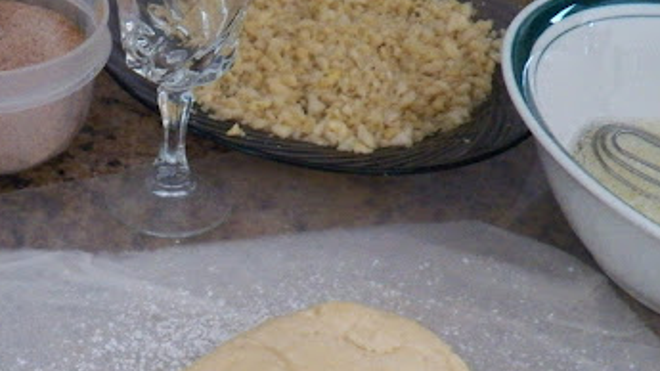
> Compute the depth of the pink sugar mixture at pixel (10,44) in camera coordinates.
630 mm.
